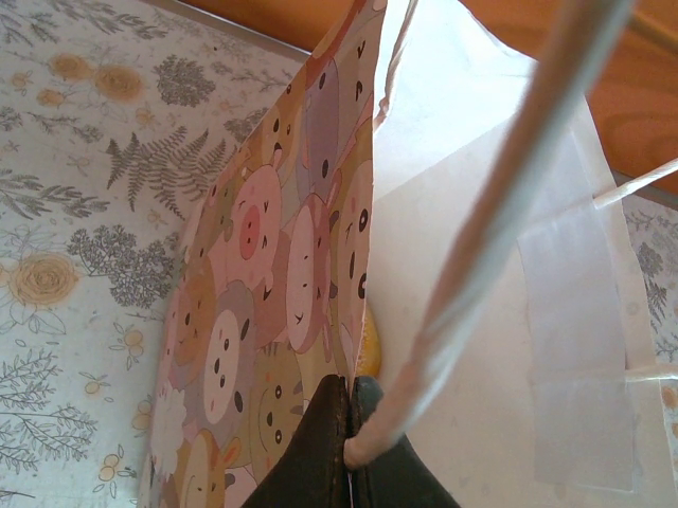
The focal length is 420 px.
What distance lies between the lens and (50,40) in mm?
369

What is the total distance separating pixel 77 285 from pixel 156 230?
0.072m

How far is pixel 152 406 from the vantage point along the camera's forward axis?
0.299 metres

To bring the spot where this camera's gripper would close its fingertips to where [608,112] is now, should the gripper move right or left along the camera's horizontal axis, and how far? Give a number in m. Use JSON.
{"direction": "right", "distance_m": 0.391}

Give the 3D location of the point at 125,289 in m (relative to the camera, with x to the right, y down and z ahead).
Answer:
(-0.169, 0.029, 0.324)

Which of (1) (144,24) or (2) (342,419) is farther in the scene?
(1) (144,24)

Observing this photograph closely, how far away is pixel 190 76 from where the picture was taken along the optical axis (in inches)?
16.37

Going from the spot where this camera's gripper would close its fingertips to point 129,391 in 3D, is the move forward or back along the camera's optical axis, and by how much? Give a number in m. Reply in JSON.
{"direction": "forward", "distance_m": 0.206}

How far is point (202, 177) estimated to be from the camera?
1.259 feet

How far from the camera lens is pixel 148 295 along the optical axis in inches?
12.95

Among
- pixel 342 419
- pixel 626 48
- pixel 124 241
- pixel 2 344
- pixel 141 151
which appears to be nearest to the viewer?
pixel 342 419

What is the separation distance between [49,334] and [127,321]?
0.167ft

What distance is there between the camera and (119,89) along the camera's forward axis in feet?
1.246

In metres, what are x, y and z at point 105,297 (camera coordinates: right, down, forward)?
(-0.180, 0.035, 0.316)

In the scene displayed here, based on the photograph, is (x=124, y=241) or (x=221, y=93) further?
(x=221, y=93)

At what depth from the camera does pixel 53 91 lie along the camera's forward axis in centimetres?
35.4

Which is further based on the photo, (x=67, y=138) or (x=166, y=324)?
(x=67, y=138)

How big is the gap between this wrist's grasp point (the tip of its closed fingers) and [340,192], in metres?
0.049

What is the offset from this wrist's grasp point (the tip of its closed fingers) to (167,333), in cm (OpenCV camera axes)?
(-12.3, 2.4, 19.5)

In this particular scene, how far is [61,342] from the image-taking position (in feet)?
0.967

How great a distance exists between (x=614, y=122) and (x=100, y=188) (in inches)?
26.86

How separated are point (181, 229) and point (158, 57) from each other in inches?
7.32

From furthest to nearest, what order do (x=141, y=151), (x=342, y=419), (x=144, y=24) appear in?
(x=144, y=24) > (x=141, y=151) > (x=342, y=419)

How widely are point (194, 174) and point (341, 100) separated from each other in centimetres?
30.0

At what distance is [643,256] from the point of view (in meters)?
0.627

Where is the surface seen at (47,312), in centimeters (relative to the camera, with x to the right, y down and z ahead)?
(-21.3, 4.3, 29.7)

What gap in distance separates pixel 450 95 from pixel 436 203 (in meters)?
0.072
